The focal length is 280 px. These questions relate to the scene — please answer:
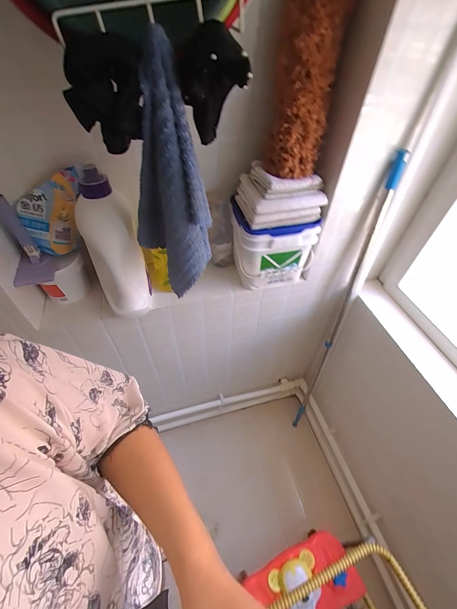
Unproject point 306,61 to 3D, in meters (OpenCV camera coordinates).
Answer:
(0.131, -0.408, 0.468)

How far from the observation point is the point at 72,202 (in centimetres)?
59.2

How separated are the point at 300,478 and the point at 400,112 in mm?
1309

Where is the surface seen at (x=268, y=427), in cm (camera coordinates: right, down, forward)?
(19.6, 59.4, 135.0)

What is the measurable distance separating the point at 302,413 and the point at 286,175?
43.94 inches

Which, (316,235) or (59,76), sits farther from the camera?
(316,235)

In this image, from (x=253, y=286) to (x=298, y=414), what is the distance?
87.8cm

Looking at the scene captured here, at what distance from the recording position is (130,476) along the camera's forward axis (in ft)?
0.99

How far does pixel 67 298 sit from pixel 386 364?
1.08m

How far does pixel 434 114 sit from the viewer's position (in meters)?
0.52

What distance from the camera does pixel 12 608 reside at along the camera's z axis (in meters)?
0.16

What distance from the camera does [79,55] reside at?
1.069 ft

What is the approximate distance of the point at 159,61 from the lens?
0.32 m

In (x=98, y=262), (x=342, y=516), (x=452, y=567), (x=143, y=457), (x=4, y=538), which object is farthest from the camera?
(x=342, y=516)

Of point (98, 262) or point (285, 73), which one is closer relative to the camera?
point (285, 73)

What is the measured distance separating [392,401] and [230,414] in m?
0.70

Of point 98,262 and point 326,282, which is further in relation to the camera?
point 326,282

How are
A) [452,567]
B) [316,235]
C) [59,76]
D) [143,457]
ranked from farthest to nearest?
[452,567], [316,235], [59,76], [143,457]

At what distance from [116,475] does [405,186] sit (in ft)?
2.50

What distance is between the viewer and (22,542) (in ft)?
0.57

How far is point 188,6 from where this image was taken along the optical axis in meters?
0.28

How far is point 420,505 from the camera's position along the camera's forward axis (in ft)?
2.92

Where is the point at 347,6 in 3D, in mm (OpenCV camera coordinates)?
(182, -456, 428)
